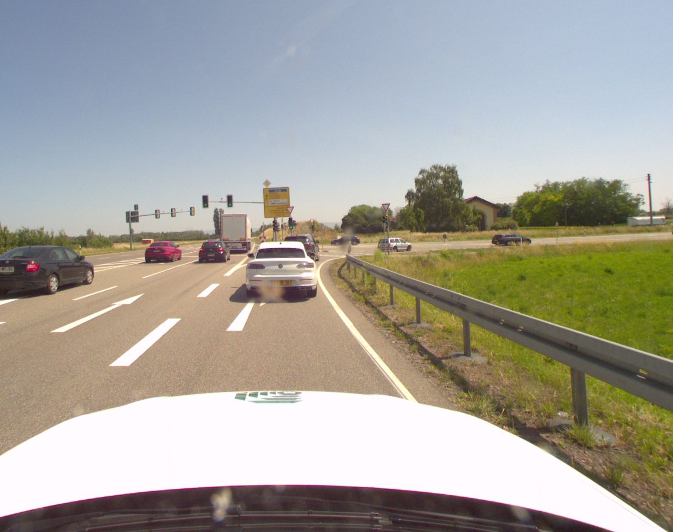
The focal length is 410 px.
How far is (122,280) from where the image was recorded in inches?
584

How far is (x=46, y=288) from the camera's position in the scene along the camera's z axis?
10459 millimetres

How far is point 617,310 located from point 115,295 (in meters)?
17.8

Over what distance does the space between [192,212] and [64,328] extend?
57842 mm

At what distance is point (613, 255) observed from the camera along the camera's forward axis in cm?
4199

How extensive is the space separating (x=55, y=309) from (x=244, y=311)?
4529 millimetres

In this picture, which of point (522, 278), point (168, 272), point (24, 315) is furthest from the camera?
point (522, 278)

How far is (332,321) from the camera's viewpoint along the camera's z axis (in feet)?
25.0

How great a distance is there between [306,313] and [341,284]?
531 centimetres

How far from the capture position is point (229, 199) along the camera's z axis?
40141 millimetres

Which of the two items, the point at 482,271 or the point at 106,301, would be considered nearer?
the point at 106,301

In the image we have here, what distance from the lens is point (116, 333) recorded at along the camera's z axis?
6.33m

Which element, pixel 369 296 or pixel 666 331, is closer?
pixel 369 296

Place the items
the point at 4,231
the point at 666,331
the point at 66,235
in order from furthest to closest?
the point at 66,235 > the point at 4,231 > the point at 666,331

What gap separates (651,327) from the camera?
15.1 meters

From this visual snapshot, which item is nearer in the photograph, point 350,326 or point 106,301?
point 350,326

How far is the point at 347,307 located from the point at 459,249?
129 ft

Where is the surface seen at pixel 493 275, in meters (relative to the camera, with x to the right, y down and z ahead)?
(10.14, 0.50, 30.38)

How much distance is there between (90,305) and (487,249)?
145 ft

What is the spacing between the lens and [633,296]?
2102 cm

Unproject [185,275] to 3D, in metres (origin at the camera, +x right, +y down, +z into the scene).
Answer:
(-6.49, 0.44, 16.59)

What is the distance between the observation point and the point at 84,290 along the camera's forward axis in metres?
11.9

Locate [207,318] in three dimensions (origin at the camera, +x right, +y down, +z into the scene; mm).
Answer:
(-2518, 1001, 7599)
